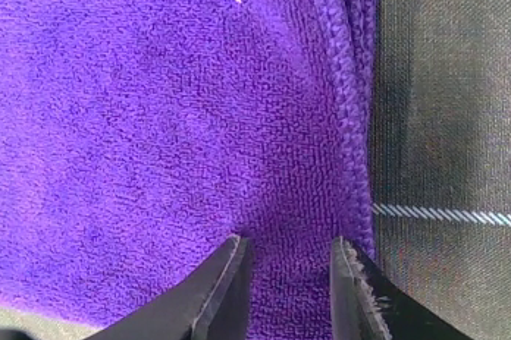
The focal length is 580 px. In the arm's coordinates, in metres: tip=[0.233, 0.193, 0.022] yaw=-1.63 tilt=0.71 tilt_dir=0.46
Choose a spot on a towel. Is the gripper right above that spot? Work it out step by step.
Towel: pixel (99, 41)
Going straight down, the gripper lands at: (289, 256)
Offset right in the picture ≈ -0.050 m
Offset up in the picture ≈ 0.053 m
Picture right, in the arm's axes = (cos(yaw), sin(yaw)) = (cos(-1.63), sin(-1.63)) = (-0.059, -0.998)
Picture up, in the arm's axes = (-sin(yaw), cos(yaw)) = (0.998, -0.059)
Move = offset right × picture right + offset up × picture up = -0.050 × (-0.059, -0.998) + 0.053 × (0.998, -0.059) = (0.056, 0.047) m
New position = tip + move = (0.233, 0.193) + (0.056, 0.047) = (0.289, 0.240) m
Length of the move = √(0.056² + 0.047²) = 0.073 m
Lined up (within 0.02 m)? 0.073 ≥ 0.02, so no
